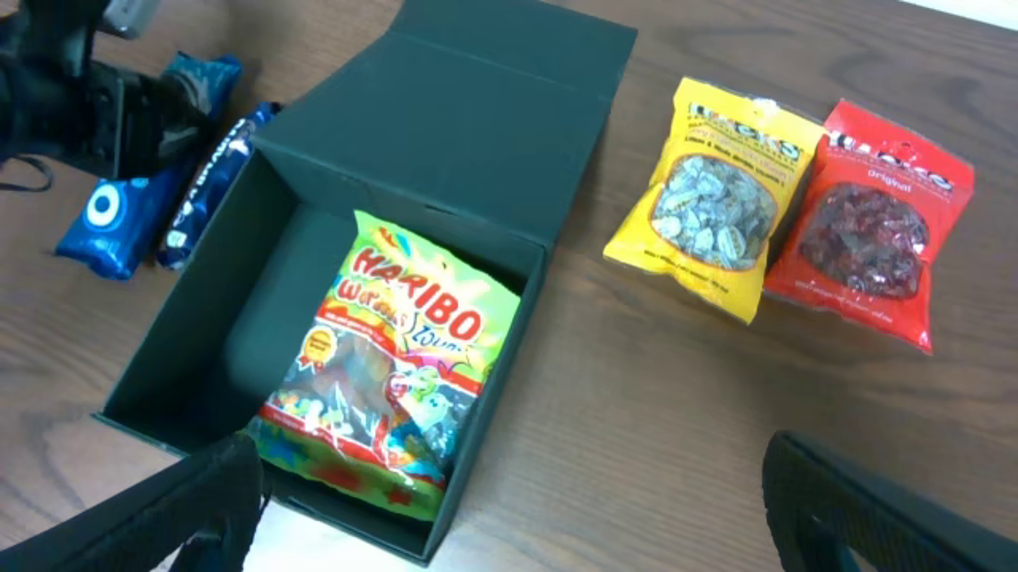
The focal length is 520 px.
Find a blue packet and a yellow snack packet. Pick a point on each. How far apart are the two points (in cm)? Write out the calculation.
Blue packet: pixel (213, 172), depth: about 37.6 cm
Yellow snack packet: pixel (694, 232), depth: about 35.6 cm
Offset across the image: about 34.7 cm
Depth offset = 37.6 - 35.6 = 2.0 cm
Total distance = sqrt(offset across the image^2 + depth offset^2) = sqrt(34.7^2 + 2.0^2) = 34.8 cm
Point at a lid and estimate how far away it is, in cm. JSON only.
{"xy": [457, 116], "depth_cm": 37.2}
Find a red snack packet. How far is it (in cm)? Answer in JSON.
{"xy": [893, 188], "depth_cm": 35.9}
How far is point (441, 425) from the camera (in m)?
0.335
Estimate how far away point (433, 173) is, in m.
0.325
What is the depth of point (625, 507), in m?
0.334
